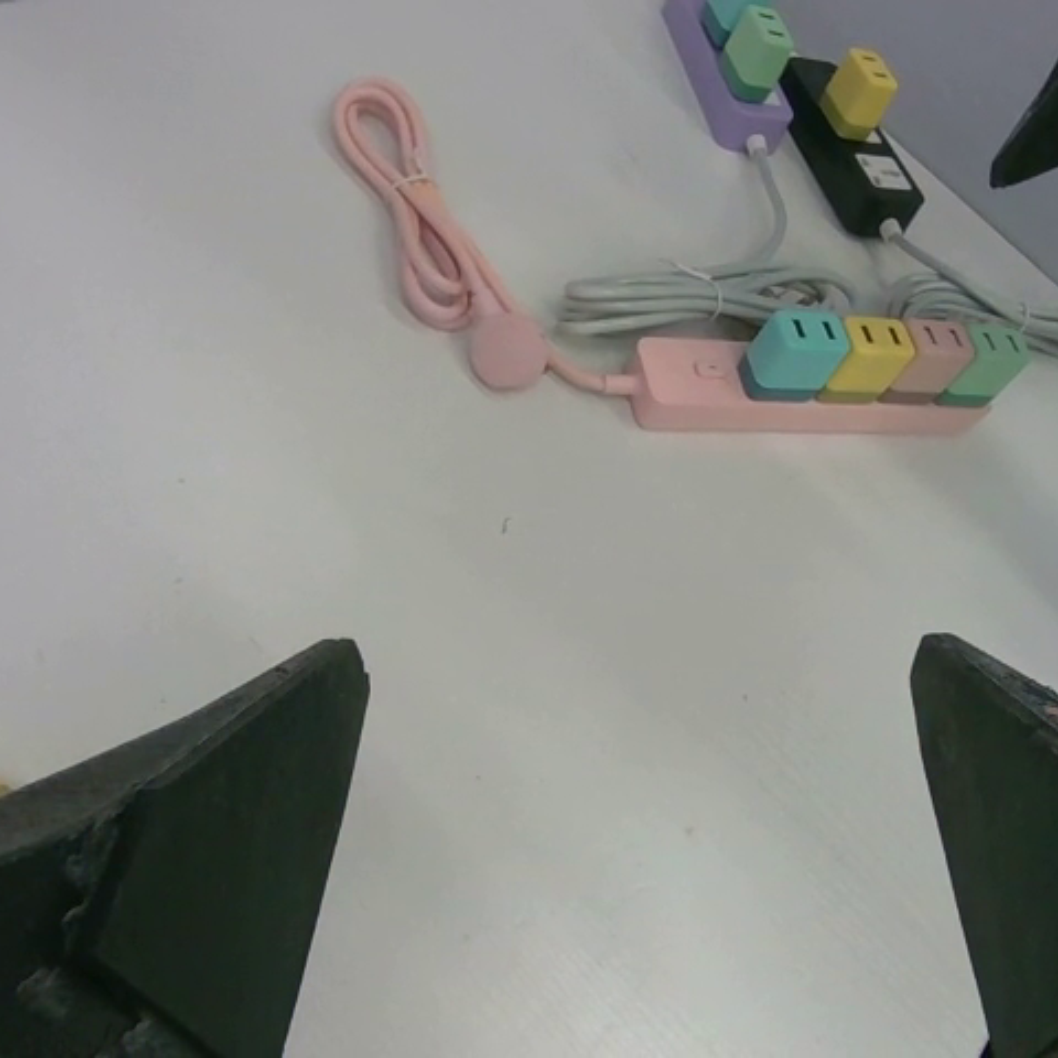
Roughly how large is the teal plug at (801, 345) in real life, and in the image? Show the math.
Physical size ≈ 5.4 cm
Endpoints: (762, 399), (825, 312)
Size in pixels = √((825 − 762)² + (399 − 312)²) = 107 px
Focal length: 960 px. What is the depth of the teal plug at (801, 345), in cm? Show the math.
Distance = focal length × physical size / size in pixels = 960 × 5.4 / 107 = 48.4 cm
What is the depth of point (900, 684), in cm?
48.0
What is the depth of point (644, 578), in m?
0.456
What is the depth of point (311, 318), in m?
0.463
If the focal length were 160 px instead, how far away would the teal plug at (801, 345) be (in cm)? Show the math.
Distance = focal length × physical size / size in pixels = 160 × 5.4 / 107 = 8.1 cm
